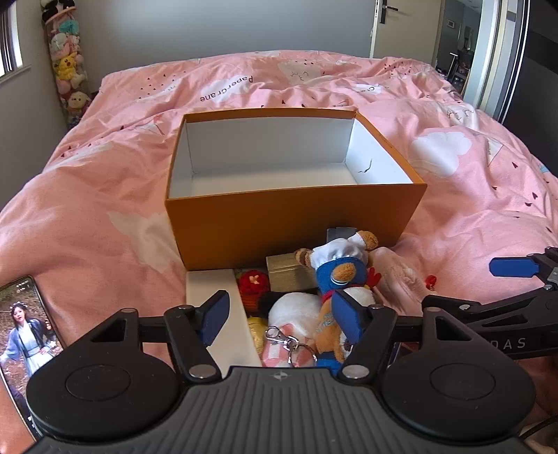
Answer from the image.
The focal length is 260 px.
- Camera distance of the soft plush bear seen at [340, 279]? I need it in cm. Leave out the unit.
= 20.9
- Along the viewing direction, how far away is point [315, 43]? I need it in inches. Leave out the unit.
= 67.1
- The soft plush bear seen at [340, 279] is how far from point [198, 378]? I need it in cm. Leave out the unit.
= 16.7
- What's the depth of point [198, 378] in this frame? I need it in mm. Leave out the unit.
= 58
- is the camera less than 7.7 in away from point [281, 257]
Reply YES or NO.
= NO
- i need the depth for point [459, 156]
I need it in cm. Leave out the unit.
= 39.0
